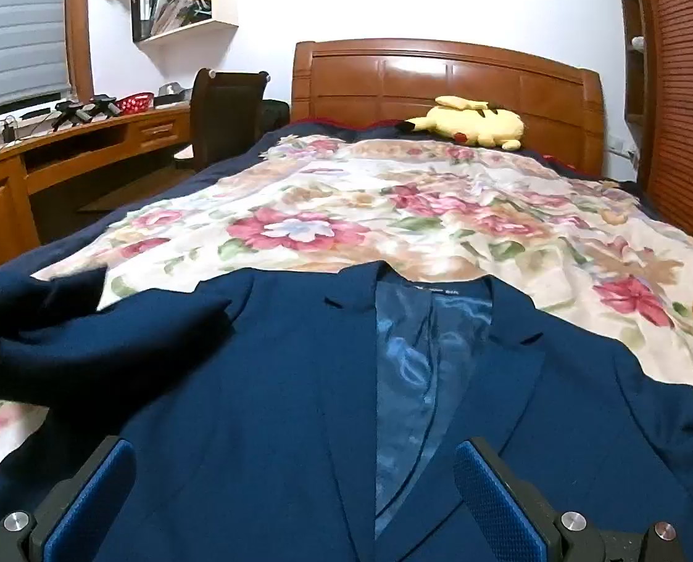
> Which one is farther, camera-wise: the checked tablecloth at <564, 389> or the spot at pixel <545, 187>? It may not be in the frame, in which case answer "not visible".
not visible
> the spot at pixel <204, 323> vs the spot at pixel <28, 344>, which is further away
the spot at pixel <204, 323>
